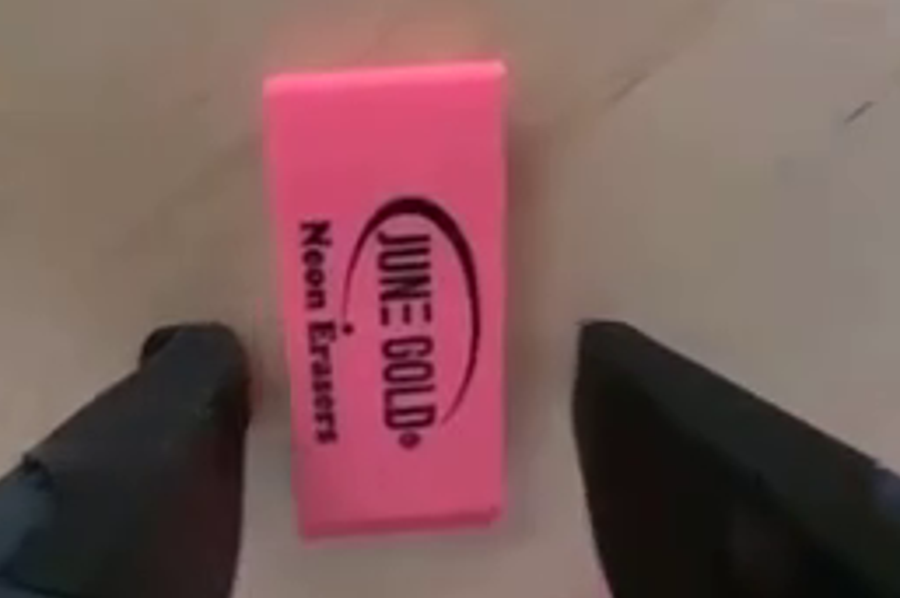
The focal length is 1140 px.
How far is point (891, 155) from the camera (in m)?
0.109
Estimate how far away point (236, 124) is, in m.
0.101
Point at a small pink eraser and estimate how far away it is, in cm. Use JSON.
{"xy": [383, 138], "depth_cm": 9.5}
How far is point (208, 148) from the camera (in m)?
0.102
